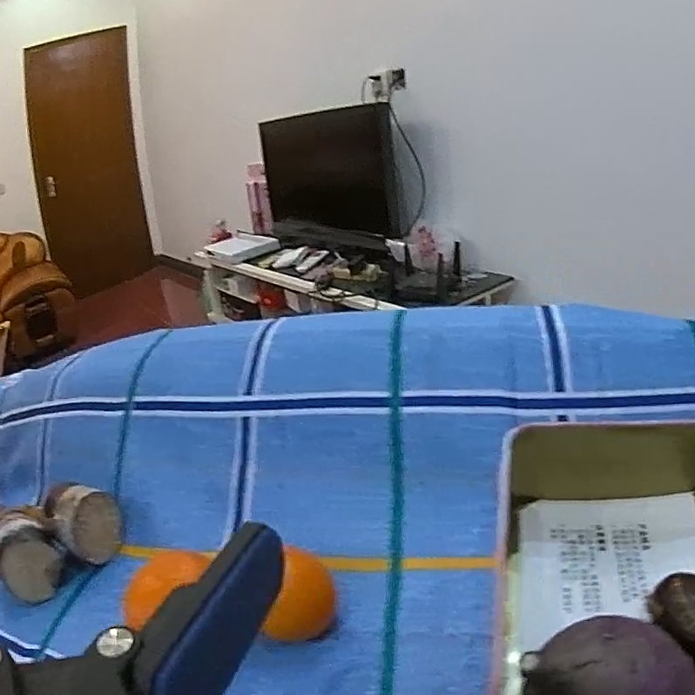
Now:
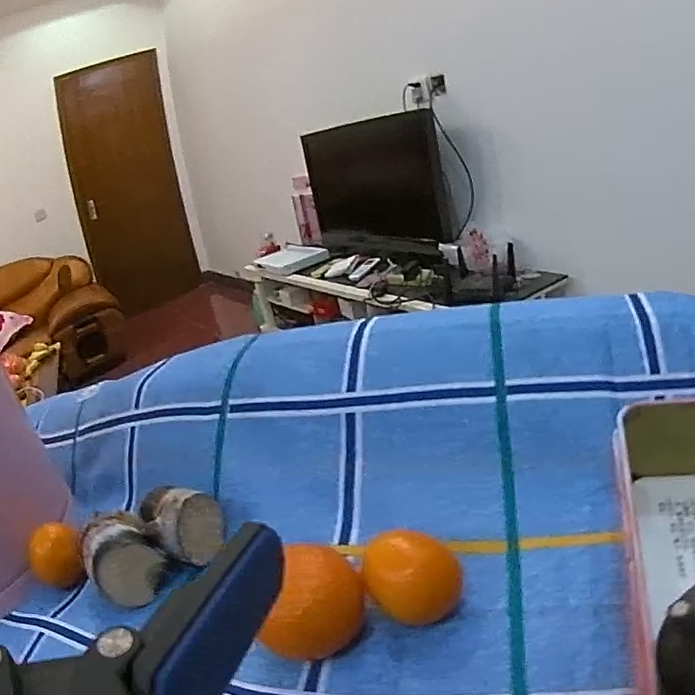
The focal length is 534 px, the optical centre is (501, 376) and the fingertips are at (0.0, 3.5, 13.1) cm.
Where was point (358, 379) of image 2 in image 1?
[256, 382]
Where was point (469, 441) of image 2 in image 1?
[363, 452]
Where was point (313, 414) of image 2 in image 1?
[211, 416]
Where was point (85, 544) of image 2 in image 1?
out of view
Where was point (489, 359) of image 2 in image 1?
[387, 368]
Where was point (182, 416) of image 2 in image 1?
[91, 411]
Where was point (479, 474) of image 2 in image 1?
[371, 487]
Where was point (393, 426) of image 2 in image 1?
[288, 432]
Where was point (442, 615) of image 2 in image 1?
[316, 633]
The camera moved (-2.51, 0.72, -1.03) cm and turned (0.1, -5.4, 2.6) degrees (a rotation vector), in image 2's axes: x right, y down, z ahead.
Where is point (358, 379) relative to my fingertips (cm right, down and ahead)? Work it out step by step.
Same point in image 1: (256, 382)
Lens distortion: too large to triangulate
Estimated depth ~ 27.4 cm
Right of the camera ~ -7.5 cm
Down from the camera ~ 0.2 cm
Offset = (right, down, depth) - fingertips = (-7.5, 0.2, 27.4) - (0.0, 3.5, 13.1) = (-7.5, -3.3, 14.3) cm
Is that point where the fingertips would close? no
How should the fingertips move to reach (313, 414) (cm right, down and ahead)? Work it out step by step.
Same point in image 1: (211, 416)
Lens distortion: too large to triangulate
Estimated depth ~ 26.7 cm
Right of the camera ~ -9.9 cm
Down from the camera ~ 2.0 cm
Offset = (right, down, depth) - fingertips = (-9.9, 2.0, 26.7) - (0.0, 3.5, 13.1) = (-9.9, -1.5, 13.6) cm
Is that point where the fingertips would close? no
